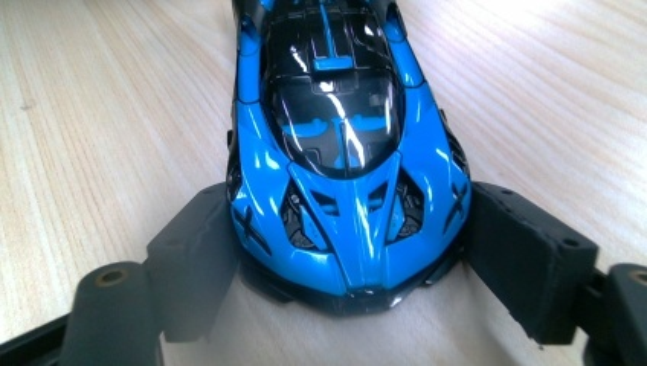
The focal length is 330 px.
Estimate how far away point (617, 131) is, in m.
0.126
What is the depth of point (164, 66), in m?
0.147
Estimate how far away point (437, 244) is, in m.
0.085
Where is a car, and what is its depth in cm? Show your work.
Pixel: (348, 186)
Endpoints: (229, 157), (464, 157)
Apparent size = 464 - 229 = 235 px
Real size ≈ 5.9 cm
Distance = focal length * real size / apparent size = 330 * 5.9 / 235 = 8.3 cm
